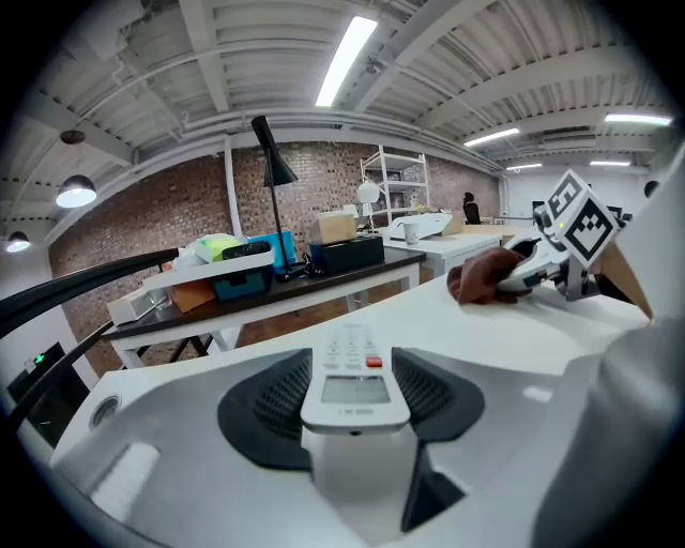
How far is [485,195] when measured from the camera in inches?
168.40

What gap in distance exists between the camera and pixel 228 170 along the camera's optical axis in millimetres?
1743

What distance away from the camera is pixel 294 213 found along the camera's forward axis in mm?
2344

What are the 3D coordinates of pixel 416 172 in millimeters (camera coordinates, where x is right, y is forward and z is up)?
(1470, 2929, 2033)

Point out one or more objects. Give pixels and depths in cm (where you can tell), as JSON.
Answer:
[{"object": "white remote control", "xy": [352, 380]}, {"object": "black lamp", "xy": [273, 172], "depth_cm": 47.9}]

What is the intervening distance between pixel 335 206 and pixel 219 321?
2.511 meters

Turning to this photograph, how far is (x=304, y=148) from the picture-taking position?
2.168m

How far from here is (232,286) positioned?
1.209ft

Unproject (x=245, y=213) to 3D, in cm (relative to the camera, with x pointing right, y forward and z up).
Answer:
(-146.7, 207.7, 82.9)

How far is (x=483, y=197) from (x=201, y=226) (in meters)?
7.371

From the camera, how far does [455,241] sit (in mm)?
659

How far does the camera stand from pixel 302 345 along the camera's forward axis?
7.00 inches

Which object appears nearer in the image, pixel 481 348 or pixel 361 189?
pixel 481 348

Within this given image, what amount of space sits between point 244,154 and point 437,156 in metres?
4.042

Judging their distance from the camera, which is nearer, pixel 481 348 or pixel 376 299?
pixel 481 348

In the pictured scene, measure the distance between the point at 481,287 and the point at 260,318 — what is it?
0.474 metres

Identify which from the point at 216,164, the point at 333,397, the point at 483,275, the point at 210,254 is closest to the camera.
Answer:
the point at 333,397

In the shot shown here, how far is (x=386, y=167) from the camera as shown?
8.346 feet
